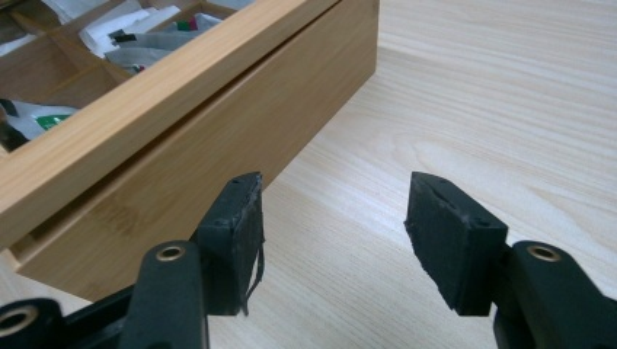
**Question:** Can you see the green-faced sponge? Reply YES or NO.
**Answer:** NO

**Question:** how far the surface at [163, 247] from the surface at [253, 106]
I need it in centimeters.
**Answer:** about 10.1 centimetres

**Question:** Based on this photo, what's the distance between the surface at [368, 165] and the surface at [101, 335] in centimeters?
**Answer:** about 16.3 centimetres

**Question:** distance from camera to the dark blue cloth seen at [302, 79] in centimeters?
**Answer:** dark blue cloth not found

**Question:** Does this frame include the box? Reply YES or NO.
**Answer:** YES

